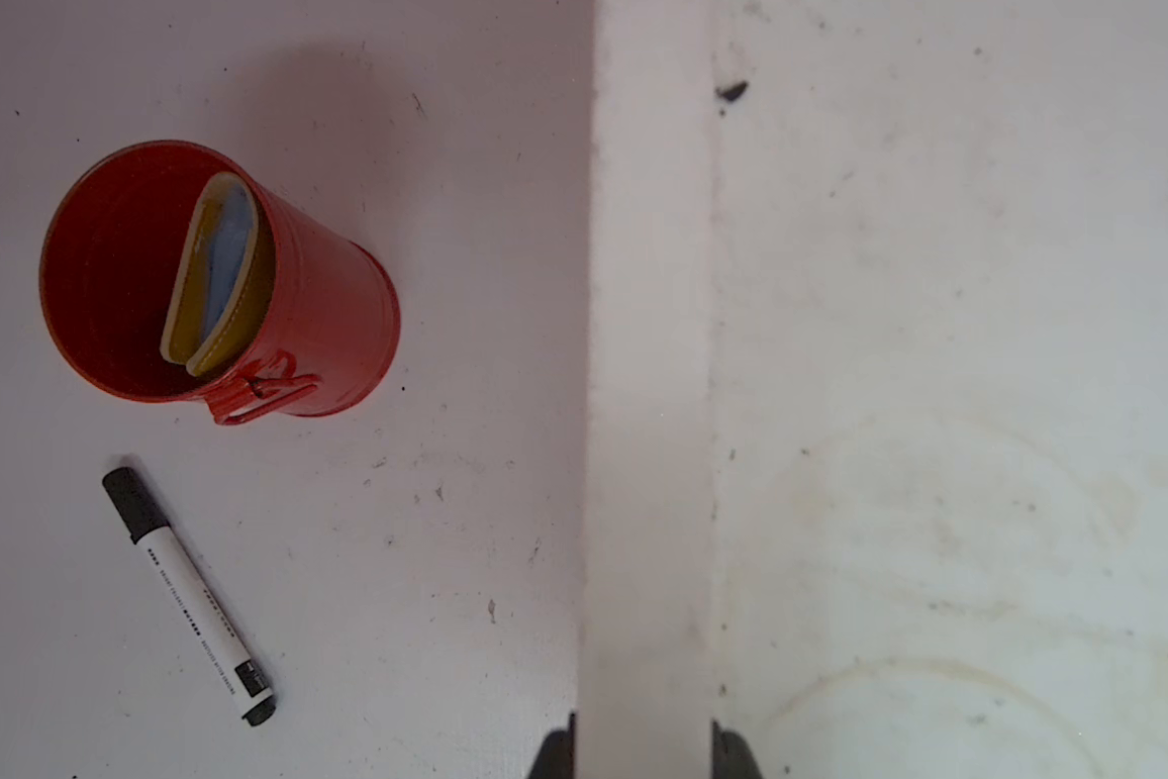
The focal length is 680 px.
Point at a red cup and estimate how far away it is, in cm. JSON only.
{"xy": [311, 366], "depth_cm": 29.1}
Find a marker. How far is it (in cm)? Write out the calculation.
Location: (150, 530)
Opposite edges: (115, 470), (267, 718)
Span in the image = sqrt((267 - 115)^2 + (718 - 470)^2) = 291 px
Physical span ≈ 14.7 cm
Distance from the camera = focal length * physical span / span in the image = 680 * 14.7 / 291 = 34.4 cm
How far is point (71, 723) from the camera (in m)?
0.360
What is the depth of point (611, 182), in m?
0.071
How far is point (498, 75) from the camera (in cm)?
37.1
